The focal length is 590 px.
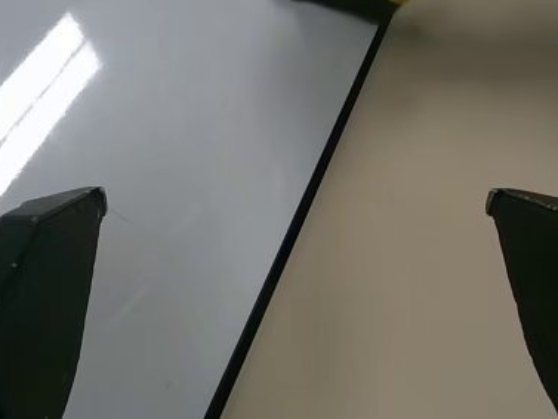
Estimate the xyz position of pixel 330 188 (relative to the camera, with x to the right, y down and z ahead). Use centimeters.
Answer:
(2.2, -0.9, 25.3)

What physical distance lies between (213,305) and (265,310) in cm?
2.3

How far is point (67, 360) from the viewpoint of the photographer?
0.086 meters

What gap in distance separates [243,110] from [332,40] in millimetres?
72

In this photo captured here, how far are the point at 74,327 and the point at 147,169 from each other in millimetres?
135

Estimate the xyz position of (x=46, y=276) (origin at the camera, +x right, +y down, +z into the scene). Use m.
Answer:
(-0.030, 0.009, 0.074)

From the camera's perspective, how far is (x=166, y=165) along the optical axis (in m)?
0.223

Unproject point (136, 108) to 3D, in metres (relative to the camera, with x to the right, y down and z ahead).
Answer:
(-0.055, -0.039, 0.222)

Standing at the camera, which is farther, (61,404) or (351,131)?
(351,131)

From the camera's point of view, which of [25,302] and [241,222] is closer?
[25,302]

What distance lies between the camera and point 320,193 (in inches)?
9.95

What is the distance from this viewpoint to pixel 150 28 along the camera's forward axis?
236 mm

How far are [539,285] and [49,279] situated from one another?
0.071 meters

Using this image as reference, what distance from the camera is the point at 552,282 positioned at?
0.283 ft

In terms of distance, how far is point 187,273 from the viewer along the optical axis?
217mm

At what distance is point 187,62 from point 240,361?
0.123 meters

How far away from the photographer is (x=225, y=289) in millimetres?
225

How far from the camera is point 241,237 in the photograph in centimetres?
23.5

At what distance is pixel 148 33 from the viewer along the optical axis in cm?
23.4

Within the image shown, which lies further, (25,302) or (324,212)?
(324,212)

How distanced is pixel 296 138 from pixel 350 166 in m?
0.027
